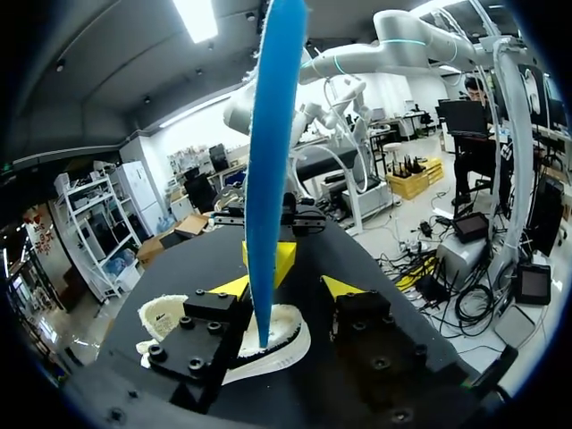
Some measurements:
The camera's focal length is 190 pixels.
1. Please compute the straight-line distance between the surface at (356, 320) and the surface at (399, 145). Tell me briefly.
Straight line: 333.1 centimeters.
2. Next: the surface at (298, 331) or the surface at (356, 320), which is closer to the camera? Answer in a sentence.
Pretty sure it's the surface at (356, 320).
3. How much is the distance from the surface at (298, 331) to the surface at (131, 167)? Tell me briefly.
Looks like 455.8 centimeters.
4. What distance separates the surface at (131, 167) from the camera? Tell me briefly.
Approximately 300.6 centimeters.
